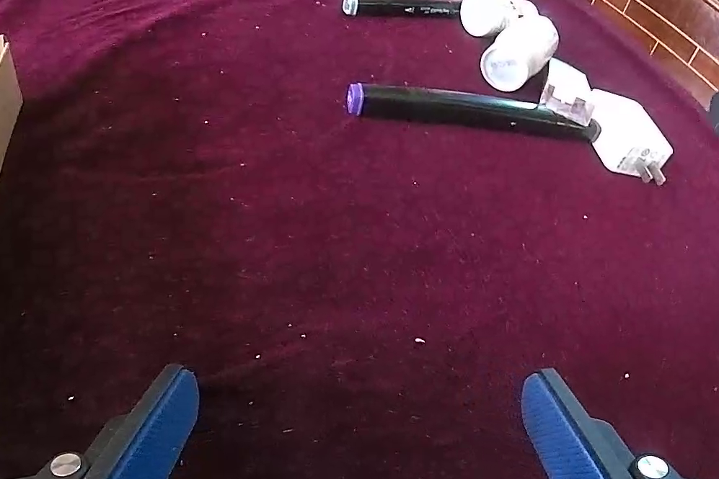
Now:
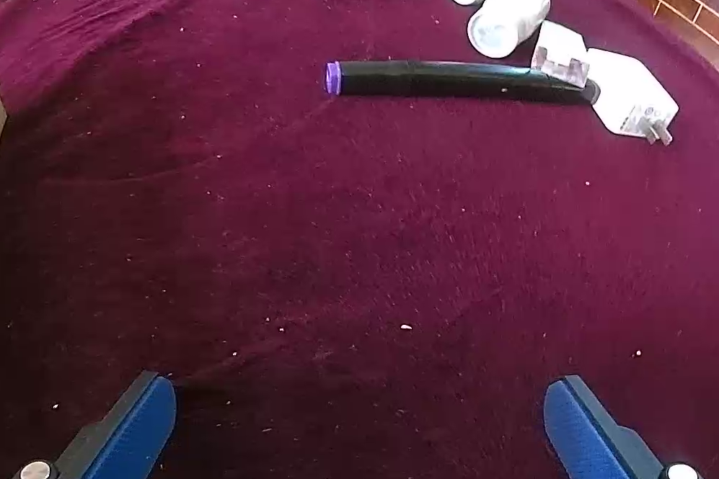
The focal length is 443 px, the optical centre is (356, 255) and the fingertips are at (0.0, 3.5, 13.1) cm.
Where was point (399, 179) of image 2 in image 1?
[415, 201]
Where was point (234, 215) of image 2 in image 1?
[258, 222]
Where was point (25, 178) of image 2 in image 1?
[43, 166]
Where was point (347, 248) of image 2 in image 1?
[366, 263]
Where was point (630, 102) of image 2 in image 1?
[628, 143]
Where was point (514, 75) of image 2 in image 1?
[523, 110]
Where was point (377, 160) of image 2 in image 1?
[394, 182]
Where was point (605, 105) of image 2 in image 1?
[604, 144]
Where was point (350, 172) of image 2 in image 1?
[370, 191]
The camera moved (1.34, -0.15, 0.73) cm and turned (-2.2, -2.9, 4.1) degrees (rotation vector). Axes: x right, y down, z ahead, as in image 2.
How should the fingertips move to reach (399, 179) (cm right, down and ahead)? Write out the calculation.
Match in image 1: (415, 201)
Lens distortion: small
With the camera's turn undone = (415, 201) rotated by (2.2, 2.9, -4.1) degrees = (434, 178)
Parallax in x = 434 - 399 = 35 px
Pixels from centre = 434 - 356 = 78 px
Depth = (focal length * move right - pixels from centre * move ahead) / parallax = (443 * 1.34 - 78 * 0.73) / 35 = (593.62 - 56.94) / 35 = 536.68 / 35 = 15.3 cm
Right of the camera = (x - centre x) * depth / focal length = (399 - 356) * 15.3 / 443 = 1.5 cm
Down from the camera = (y - centre y) * depth / focal length = (179 - 255) * 15.3 / 443 = -2.6 cm
Offset = (right, down, depth) - fingertips = (1.5, -2.6, 15.3) - (0.0, 3.5, 13.1) = (1.5, -6.1, 2.2) cm
Would the fingertips close on that exact spot? no
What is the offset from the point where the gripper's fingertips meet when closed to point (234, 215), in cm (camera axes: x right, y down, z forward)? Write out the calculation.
Match in image 1: (258, 222)
Lens distortion: small
With the camera's turn undone = (258, 222) rotated by (2.2, 2.9, -4.1) degrees = (278, 212)
Parallax in x = 278 - 234 = 44 px
Pixels from centre = 278 - 356 = -78 px
Depth = (focal length * move right - pixels from centre * move ahead) / parallax = (443 * 1.34 - (-78) * 0.73) / 44 = (593.62 - (-56.94)) / 44 = 650.56 / 44 = 14.8 cm
Right of the camera = (x - centre x) * depth / focal length = (234 - 356) * 14.8 / 443 = -4.1 cm
Down from the camera = (y - centre y) * depth / focal length = (215 - 255) * 14.8 / 443 = -1.3 cm
Offset = (right, down, depth) - fingertips = (-4.1, -1.3, 14.8) - (0.0, 3.5, 13.1) = (-4.1, -4.8, 1.7) cm
Would the fingertips close on that exact spot? no
